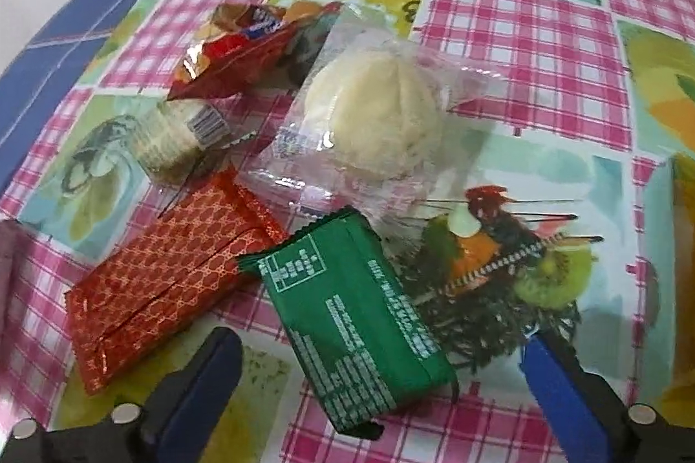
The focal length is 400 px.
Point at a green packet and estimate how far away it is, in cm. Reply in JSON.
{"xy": [366, 353], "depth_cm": 11.6}
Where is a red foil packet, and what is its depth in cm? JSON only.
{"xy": [165, 277], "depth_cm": 15.1}
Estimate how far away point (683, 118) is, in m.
0.171
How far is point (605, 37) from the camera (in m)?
0.202
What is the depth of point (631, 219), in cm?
15.4
